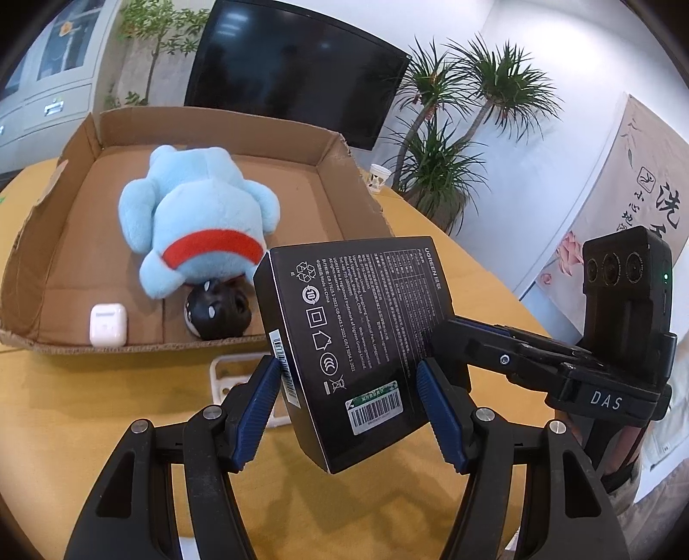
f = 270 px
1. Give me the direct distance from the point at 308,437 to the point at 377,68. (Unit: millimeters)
Just about 1710 millimeters.
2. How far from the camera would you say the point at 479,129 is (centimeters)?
Around 153.1 centimeters.
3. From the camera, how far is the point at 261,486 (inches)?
About 7.2 inches from the camera.
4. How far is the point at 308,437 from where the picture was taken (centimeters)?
About 11.2 centimeters.
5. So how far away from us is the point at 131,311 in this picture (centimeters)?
The depth is 23.5 centimeters.
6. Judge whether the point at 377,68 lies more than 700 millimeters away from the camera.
Yes
